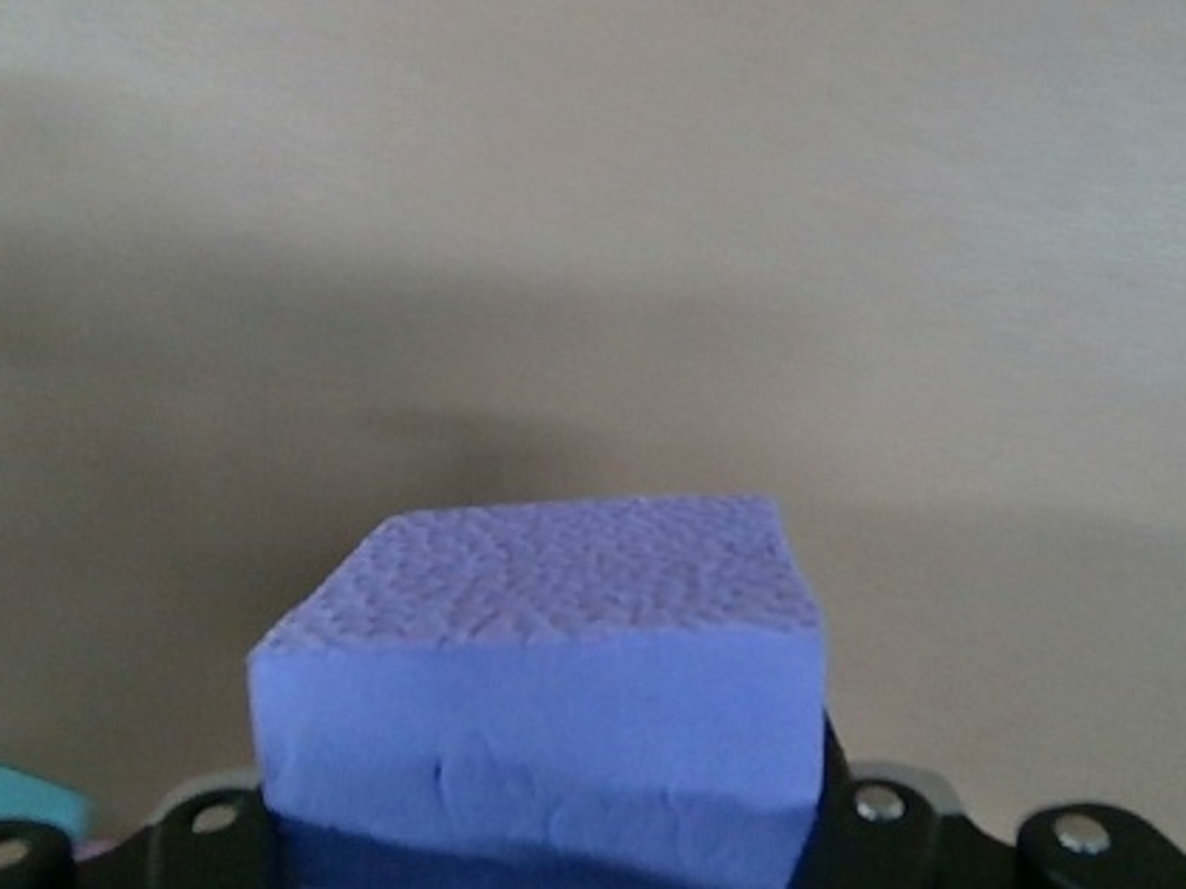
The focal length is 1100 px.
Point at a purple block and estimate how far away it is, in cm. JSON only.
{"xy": [550, 709], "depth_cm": 10.9}
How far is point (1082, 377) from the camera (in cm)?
27.1
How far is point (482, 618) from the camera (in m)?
0.116
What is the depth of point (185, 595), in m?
0.293
